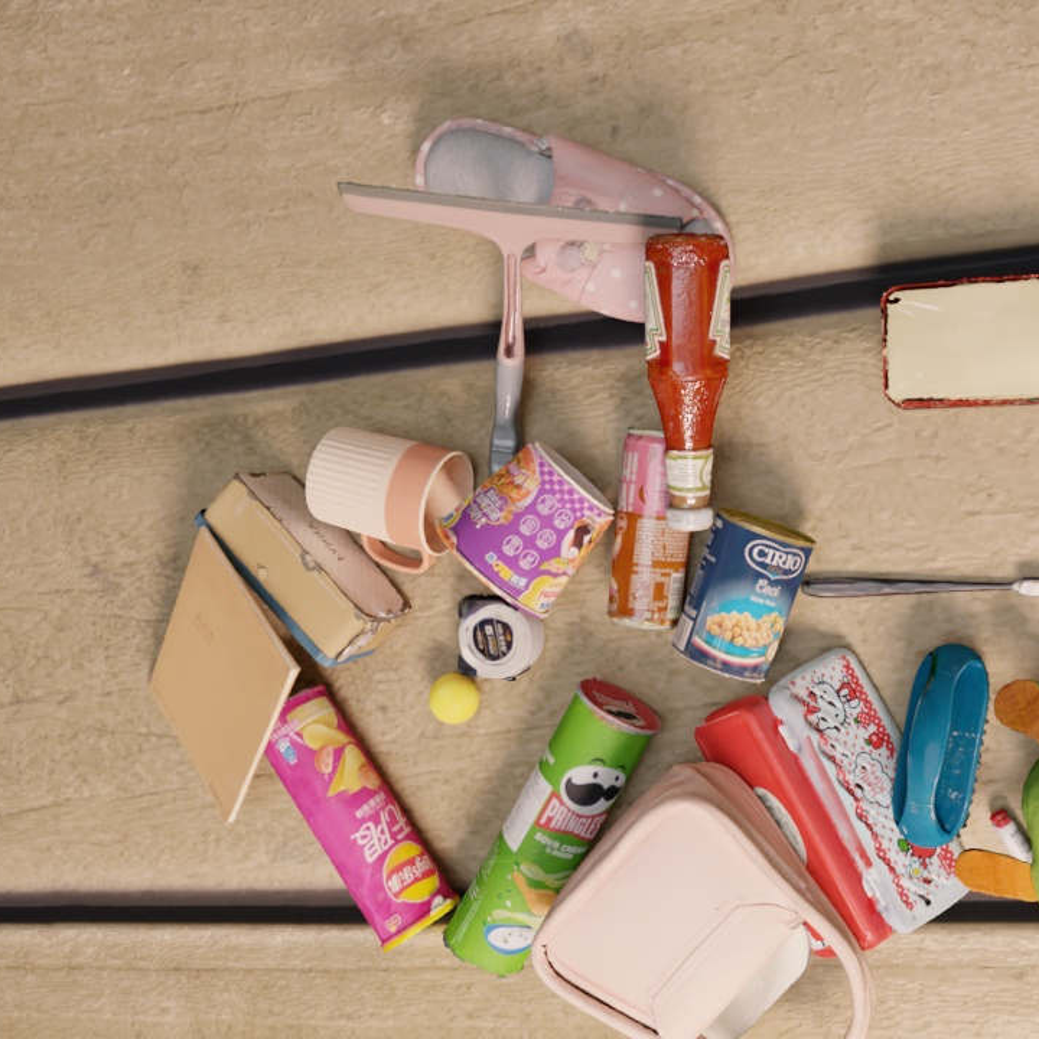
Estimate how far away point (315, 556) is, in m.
1.030
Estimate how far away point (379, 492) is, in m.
1.006
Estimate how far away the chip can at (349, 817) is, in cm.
106.7
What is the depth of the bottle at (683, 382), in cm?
92.4
